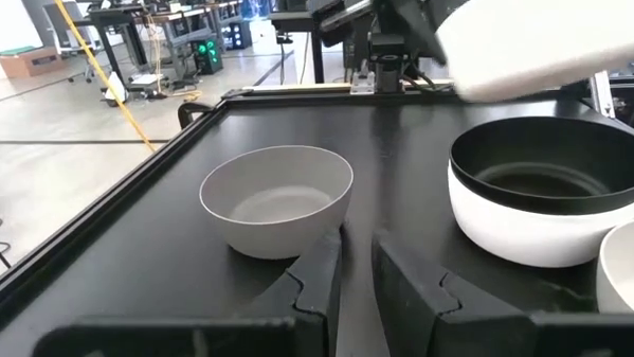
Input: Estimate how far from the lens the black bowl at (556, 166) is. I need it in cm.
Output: 36.8 centimeters
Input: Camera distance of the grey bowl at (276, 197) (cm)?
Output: 43.9 centimeters
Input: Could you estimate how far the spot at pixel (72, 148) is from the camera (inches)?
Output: 125.7 inches
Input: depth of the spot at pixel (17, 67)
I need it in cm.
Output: 526.3 centimeters
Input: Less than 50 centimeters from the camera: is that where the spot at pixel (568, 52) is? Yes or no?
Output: yes
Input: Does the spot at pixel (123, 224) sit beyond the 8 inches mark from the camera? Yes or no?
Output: yes
